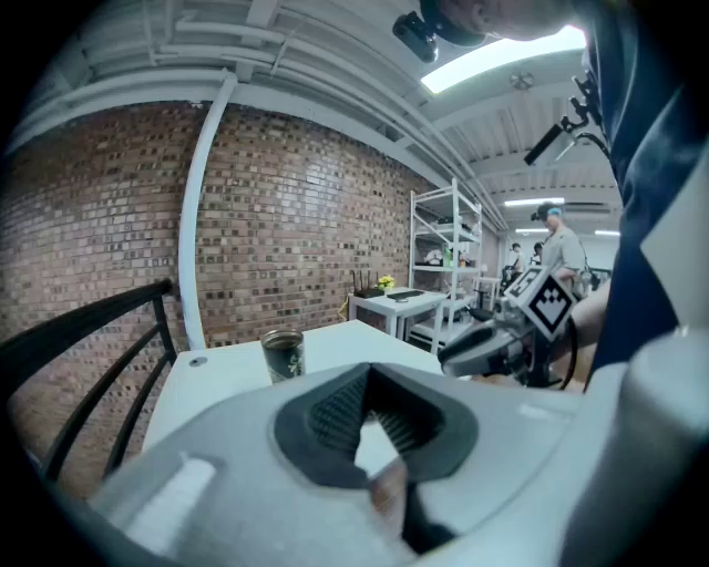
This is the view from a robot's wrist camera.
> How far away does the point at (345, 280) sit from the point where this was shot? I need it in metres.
1.52 m
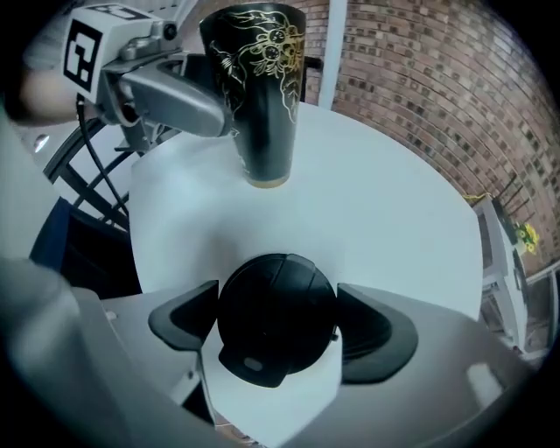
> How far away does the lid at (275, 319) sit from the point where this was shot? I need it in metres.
0.09 m
